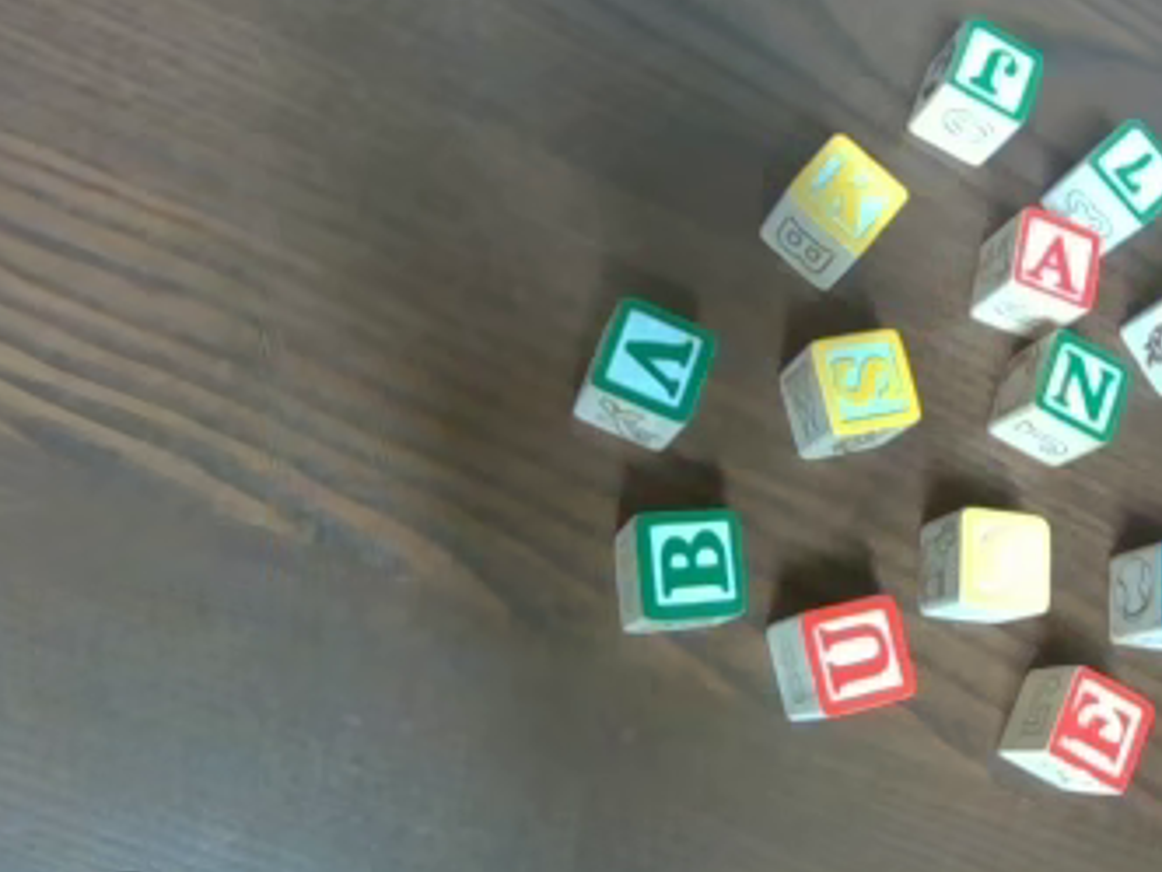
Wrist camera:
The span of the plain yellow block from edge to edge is 1.5 inches.
